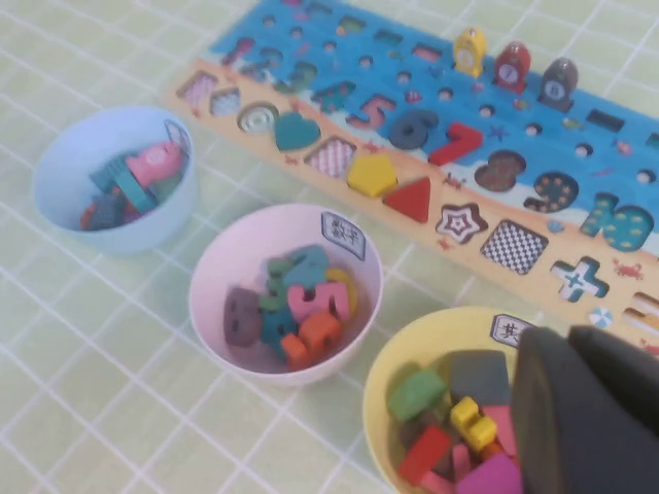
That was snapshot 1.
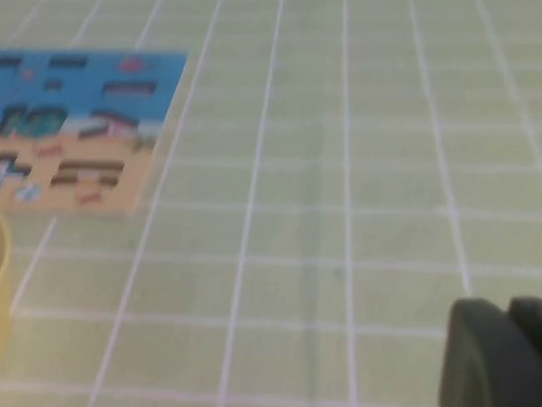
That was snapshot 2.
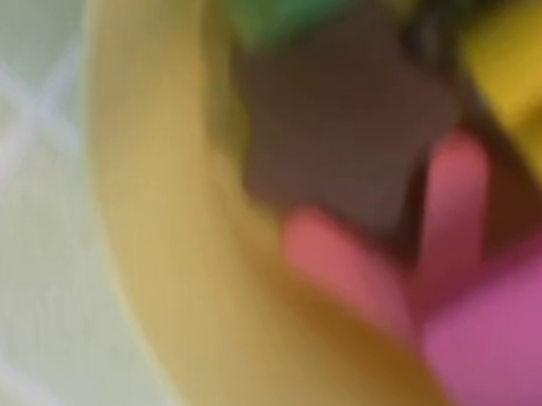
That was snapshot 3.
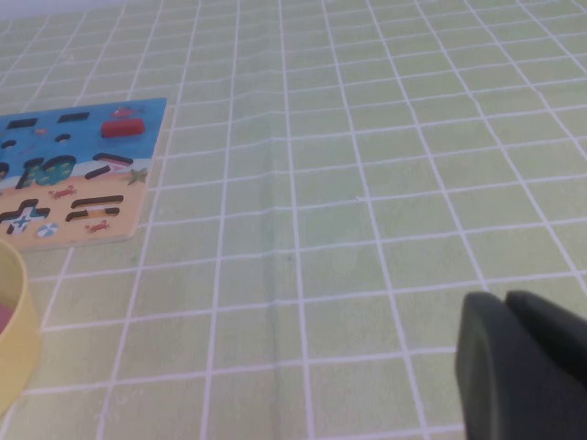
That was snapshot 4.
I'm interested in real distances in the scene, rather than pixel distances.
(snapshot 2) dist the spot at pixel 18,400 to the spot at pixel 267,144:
196 mm
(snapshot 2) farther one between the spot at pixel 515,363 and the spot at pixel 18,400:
The spot at pixel 18,400
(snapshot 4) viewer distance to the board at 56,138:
453 mm
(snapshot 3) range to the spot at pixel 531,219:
191 mm
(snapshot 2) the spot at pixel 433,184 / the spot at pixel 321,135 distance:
71 mm
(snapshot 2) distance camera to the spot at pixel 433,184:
378 mm
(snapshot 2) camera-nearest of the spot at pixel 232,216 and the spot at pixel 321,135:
The spot at pixel 232,216
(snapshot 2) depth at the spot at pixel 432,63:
480 mm
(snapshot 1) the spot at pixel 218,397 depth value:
399 mm
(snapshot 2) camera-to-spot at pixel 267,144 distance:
412 mm
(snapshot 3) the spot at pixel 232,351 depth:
184 mm
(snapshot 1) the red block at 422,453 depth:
339 mm
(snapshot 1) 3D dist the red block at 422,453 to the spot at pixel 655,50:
377 mm
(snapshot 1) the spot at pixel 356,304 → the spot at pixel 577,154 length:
197 mm
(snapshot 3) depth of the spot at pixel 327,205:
192 mm
